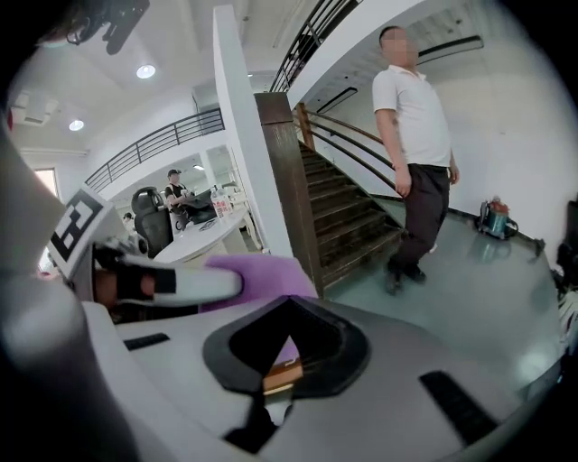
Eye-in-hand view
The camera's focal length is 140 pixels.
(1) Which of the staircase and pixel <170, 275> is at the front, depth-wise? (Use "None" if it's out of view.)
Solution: Pixel <170, 275>.
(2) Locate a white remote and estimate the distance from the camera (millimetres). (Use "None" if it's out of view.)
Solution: None
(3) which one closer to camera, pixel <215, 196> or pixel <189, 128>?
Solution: Pixel <215, 196>.
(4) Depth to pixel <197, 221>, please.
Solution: Roughly 964 mm.
